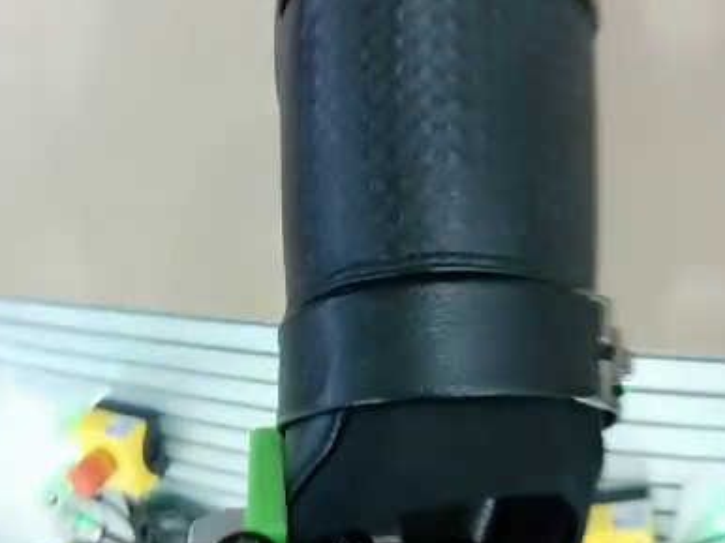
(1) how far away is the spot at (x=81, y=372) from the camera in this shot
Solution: Around 27.6 inches.
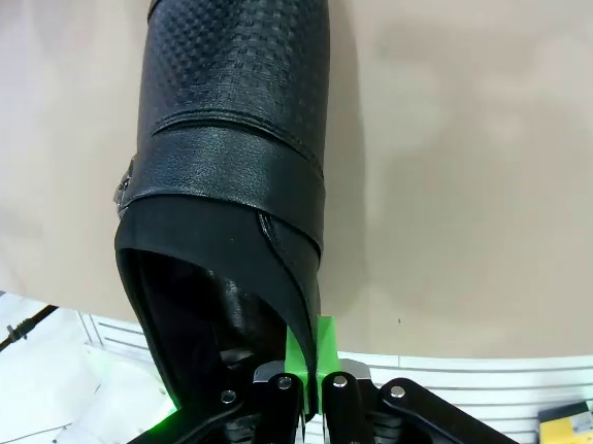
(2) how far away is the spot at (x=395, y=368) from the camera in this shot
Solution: Around 16.1 inches.
